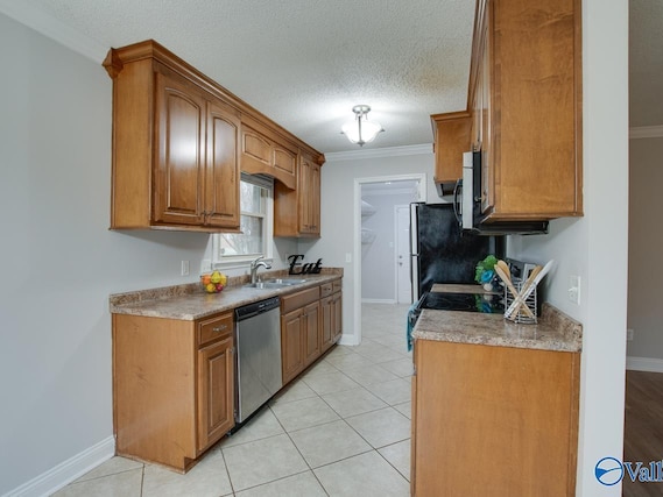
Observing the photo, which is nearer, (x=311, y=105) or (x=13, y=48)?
(x=13, y=48)

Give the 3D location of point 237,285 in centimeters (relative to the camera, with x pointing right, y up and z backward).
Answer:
(-89, -35, -329)

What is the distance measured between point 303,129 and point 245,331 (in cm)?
213

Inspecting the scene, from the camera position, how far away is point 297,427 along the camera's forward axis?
8.03ft

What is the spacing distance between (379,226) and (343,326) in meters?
3.61

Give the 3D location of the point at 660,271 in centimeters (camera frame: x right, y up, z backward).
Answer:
(330, -23, -346)

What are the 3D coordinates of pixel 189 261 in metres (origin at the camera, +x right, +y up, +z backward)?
(-1.12, -0.10, -2.74)

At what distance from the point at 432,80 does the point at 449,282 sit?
1.84m

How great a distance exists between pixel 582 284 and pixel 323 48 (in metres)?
1.82

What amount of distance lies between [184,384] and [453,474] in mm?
1449

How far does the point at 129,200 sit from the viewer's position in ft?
6.90

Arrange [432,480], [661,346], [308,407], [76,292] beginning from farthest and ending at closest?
[661,346] → [308,407] → [76,292] → [432,480]

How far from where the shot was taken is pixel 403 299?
7503 millimetres

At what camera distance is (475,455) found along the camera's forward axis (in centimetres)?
143

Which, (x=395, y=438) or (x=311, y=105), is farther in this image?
(x=311, y=105)

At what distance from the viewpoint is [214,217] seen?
2.59 meters

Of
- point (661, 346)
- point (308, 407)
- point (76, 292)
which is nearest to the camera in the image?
point (76, 292)

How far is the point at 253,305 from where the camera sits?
98.3 inches

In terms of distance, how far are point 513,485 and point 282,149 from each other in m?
3.25

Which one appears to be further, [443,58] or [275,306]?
[275,306]

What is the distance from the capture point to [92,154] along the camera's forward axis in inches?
80.7

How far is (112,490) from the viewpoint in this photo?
1832mm

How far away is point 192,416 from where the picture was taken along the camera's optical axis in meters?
1.95
